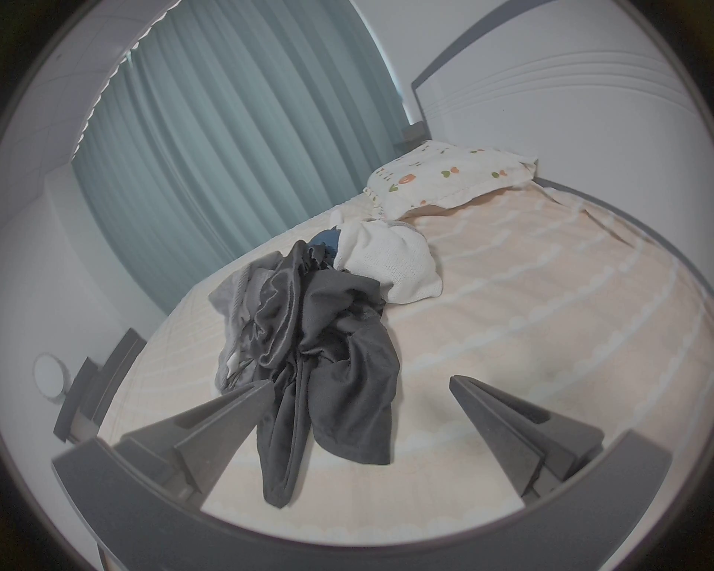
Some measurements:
Input: Estimate the real-world distance between the point at (284, 154) and the point at (317, 368). [inches] Round it. Return JSON.
Output: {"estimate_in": 56}
Input: Are the camera and the point at (317, 368) less than 16 inches apart? Return JSON.
Output: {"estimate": true}
Input: How far is the point at (284, 154) from me, looking through this camera, in inches? Round it. Return JSON.
Output: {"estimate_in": 44}
Input: Tell me the distance between the camera and the point at (459, 139). [inches] Round it. Return JSON.
Output: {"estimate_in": 23}
Input: dist the point at (342, 185) to the point at (357, 409), in inches? Round it. Return JSON.
Output: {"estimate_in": 55}
Input: The point at (393, 245) and the point at (206, 269): distance, in inches? Round it. Return JSON.
Output: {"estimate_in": 81}
Input: Do you think the point at (357, 409) or the point at (342, 185) is closer to the camera? Return JSON.
Output: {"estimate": "point at (357, 409)"}
Input: Figure out whether the point at (393, 245) or the point at (206, 269) is nearer the camera. Return JSON.
Output: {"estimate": "point at (393, 245)"}
